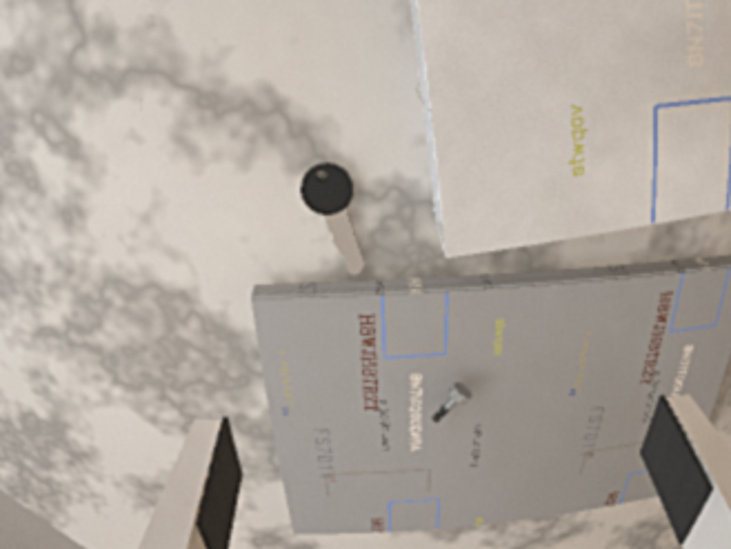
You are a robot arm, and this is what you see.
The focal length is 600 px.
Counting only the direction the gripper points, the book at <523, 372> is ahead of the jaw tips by 4.2in.
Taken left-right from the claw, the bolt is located 0.7in right.
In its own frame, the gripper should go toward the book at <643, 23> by 2.8in right and 2.8in up.
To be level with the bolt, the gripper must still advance 3.8in.
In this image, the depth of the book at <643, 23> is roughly 6.9in.
